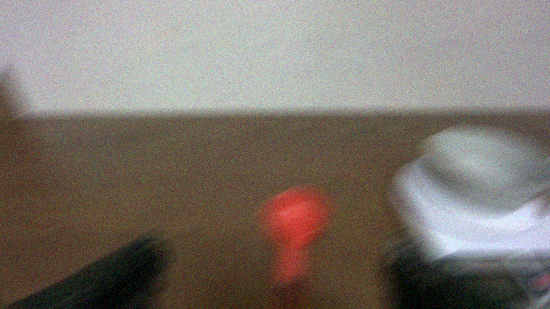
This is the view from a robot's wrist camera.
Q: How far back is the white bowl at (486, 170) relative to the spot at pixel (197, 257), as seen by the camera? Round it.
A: 2 inches
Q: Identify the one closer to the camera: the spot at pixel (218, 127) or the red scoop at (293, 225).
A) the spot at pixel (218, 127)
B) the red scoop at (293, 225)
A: B
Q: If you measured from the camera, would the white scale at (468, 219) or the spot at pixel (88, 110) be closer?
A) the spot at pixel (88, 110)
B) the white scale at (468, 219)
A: B
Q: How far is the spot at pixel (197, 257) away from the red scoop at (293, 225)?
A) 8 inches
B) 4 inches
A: B
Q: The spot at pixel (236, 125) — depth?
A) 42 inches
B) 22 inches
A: B
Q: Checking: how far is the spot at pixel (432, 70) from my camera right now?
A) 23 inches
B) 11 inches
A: A
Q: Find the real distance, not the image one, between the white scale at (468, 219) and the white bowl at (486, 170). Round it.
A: 4 inches
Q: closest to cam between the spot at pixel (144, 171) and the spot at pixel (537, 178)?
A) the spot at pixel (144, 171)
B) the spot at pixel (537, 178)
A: B
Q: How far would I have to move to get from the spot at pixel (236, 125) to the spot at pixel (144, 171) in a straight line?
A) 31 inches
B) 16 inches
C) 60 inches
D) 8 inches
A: D
